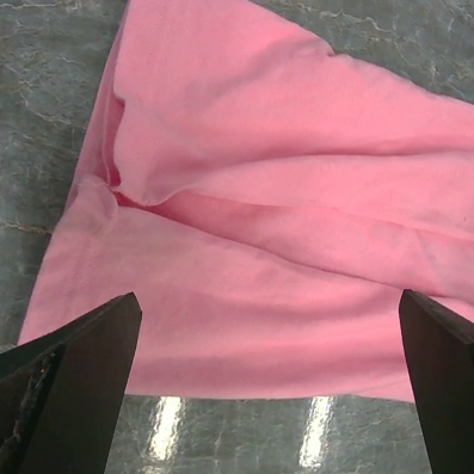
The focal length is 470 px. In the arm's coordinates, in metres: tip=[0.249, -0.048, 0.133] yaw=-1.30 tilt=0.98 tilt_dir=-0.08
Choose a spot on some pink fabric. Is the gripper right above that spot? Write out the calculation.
Pink fabric: pixel (270, 184)
Going straight down, the gripper lands at: (175, 283)
Gap right in the image ≈ 0.051 m
Gap up in the image ≈ 0.054 m
Image right, in the arm's axes = (cos(yaw), sin(yaw)) = (cos(-1.30), sin(-1.30)) = (0.267, -0.964)
Image up, in the arm's axes = (-sin(yaw), cos(yaw)) = (0.964, 0.267)
Move = gap right × image right + gap up × image up = 0.051 × (0.267, -0.964) + 0.054 × (0.964, 0.267) = (0.066, -0.035) m
New position = tip + move = (0.249, -0.048) + (0.066, -0.035) = (0.315, -0.083) m
Distance to move = √(0.066² + (-0.035)²) = 0.075 m
Lined up (within 0.02 m)? 0.075 ≥ 0.02, so no
